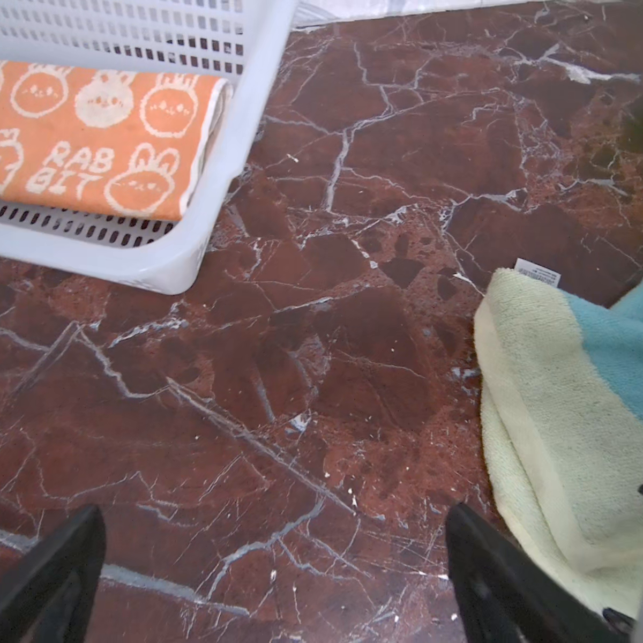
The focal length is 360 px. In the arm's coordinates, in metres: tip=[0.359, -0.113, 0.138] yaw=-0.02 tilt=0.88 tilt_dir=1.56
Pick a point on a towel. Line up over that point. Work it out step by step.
Towel: at (632, 394)
Spot straight below the gripper: (273, 508)
Error right in the picture: about 0.197 m
Error up in the picture: about 0.053 m
Picture right, in the arm's axes = (cos(yaw), sin(yaw)) = (cos(-0.02), sin(-0.02)) = (1.000, -0.020)
Picture up, in the arm's axes = (-sin(yaw), cos(yaw)) = (0.020, 1.000)
Move = error right * picture right + error up * picture up = 0.197 * (1.000, -0.020) + 0.053 * (0.020, 1.000) = (0.198, 0.049) m
New position = tip + move = (0.359, -0.113) + (0.198, 0.049) = (0.557, -0.064) m
Distance to move = sqrt(0.198^2 + 0.049^2) = 0.204 m
Lined up to begin with (within 0.02 m)? 0.204 >= 0.02, so no
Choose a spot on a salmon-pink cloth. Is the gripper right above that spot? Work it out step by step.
Salmon-pink cloth: at (42, 135)
Spot straight below the gripper: (273, 508)
Error right in the picture: about -0.183 m
Error up in the picture: about 0.250 m
Picture right, in the arm's axes = (cos(yaw), sin(yaw)) = (cos(-0.02), sin(-0.02)) = (1.000, -0.020)
Picture up, in the arm's axes = (-sin(yaw), cos(yaw)) = (0.020, 1.000)
Move = error right * picture right + error up * picture up = -0.183 * (1.000, -0.020) + 0.250 * (0.020, 1.000) = (-0.178, 0.254) m
New position = tip + move = (0.359, -0.113) + (-0.178, 0.254) = (0.181, 0.141) m
Distance to move = sqrt((-0.178)^2 + 0.254^2) = 0.310 m
Lined up (within 0.02 m)? 0.310 >= 0.02, so no
